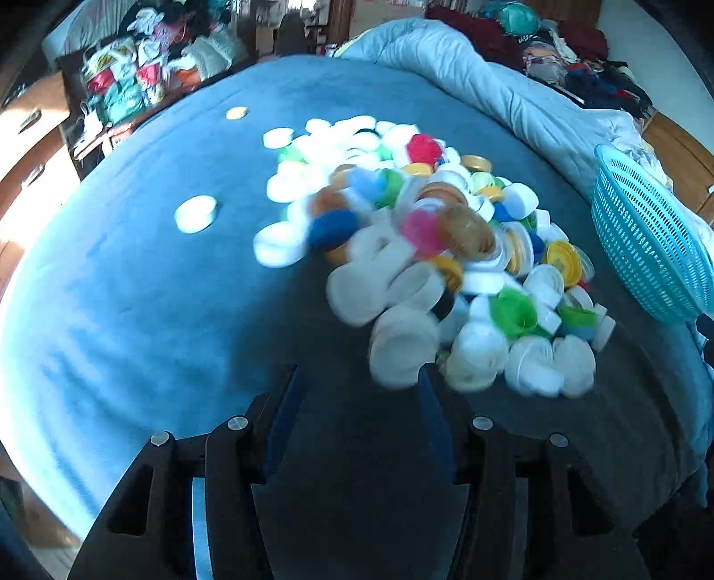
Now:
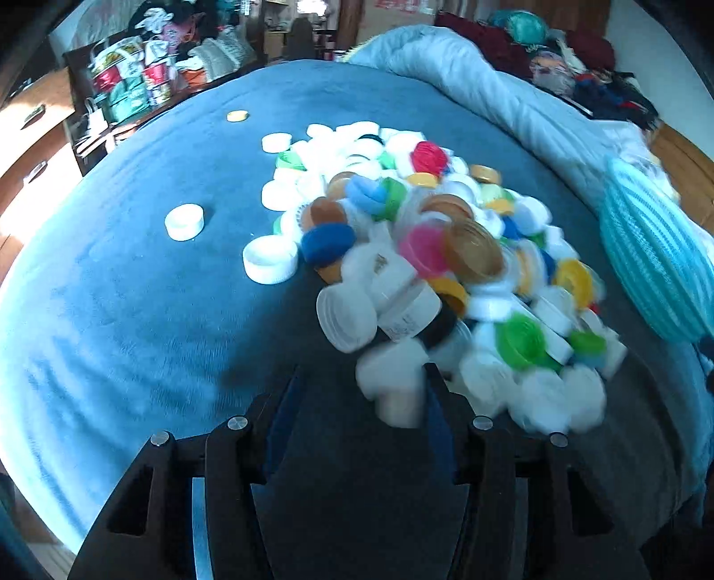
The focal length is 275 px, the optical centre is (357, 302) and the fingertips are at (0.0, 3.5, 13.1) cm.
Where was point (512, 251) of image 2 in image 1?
[503, 233]
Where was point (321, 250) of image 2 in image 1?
[328, 234]
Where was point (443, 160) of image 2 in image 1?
[438, 151]
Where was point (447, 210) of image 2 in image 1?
[442, 197]
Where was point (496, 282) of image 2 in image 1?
[488, 260]
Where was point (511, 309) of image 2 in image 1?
[503, 284]
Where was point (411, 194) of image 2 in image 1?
[408, 182]
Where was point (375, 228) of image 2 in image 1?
[376, 214]
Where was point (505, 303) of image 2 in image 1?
[498, 279]
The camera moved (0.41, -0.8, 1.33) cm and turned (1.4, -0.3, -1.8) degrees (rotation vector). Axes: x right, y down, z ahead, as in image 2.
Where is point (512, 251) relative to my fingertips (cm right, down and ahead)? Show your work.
Same point in image 1: (503, 233)
Lens distortion: too large to triangulate
Depth by eye ≈ 14.6 cm
Right of the camera ≈ 9.4 cm
Down from the camera ≈ -3.1 cm
Offset = (right, down, depth) - fingertips = (9.4, -3.1, 14.6) - (0.0, 3.5, 13.1) = (9.4, -6.6, 1.5) cm
Between the fingers? no
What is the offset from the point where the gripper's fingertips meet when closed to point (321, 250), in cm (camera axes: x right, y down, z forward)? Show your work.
Same point in image 1: (328, 234)
Lens distortion: small
Corrected for the turn = (328, 234) rotated by (-1.4, 0.3, 1.8) degrees = (332, 240)
Shift in x = 332 - 321 = 11 px
Pixels from centre = 332 - 357 = -25 px
Depth = (focal length * move right - pixels from centre * move ahead) / shift = (275 * 0.41 - (-25) * 1.33) / 11 = (112.75 - (-33.25)) / 11 = 146 / 11 = 13.3 cm
Right of the camera = (x - centre x) * depth / focal length = (321 - 357) * 13.3 / 275 = -1.7 cm
Down from the camera = (y - centre y) * depth / focal length = (250 - 302) * 13.3 / 275 = -2.5 cm
Offset = (right, down, depth) - fingertips = (-1.7, -2.5, 13.3) - (0.0, 3.5, 13.1) = (-1.7, -6.0, 0.2) cm
Between the fingers? no
